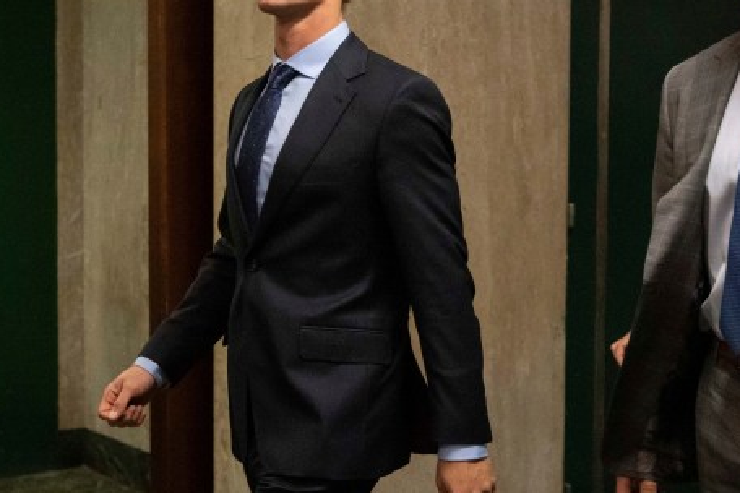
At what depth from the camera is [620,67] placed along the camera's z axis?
4.79 m

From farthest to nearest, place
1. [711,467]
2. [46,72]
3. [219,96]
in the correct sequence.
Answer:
[46,72] > [219,96] > [711,467]

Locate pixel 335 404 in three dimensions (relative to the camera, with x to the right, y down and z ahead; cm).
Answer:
(-6, 26, 260)

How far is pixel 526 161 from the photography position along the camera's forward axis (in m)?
4.48

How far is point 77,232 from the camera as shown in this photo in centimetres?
620

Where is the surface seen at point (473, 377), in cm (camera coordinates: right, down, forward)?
(17, 22, 263)

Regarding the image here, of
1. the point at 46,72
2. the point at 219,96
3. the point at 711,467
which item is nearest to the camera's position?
the point at 711,467

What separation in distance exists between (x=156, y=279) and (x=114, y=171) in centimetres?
177

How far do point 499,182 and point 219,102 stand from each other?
2.69ft

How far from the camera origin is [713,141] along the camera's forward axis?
249 centimetres

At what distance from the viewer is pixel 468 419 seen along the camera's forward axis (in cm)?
262

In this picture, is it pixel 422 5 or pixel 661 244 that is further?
pixel 422 5

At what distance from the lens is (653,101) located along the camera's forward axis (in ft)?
16.1

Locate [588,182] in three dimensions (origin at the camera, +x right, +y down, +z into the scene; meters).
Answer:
(0.65, -0.19, 4.73)

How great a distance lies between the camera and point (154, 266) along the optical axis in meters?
4.33

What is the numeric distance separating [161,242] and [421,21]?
3.05 feet

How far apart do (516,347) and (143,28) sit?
207 centimetres

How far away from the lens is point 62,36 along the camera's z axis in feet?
20.0

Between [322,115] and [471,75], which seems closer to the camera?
[322,115]

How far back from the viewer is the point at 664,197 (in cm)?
256

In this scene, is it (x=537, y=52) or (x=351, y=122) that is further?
(x=537, y=52)

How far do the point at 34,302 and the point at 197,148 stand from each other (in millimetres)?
2008

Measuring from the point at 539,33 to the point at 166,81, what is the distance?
1.07m
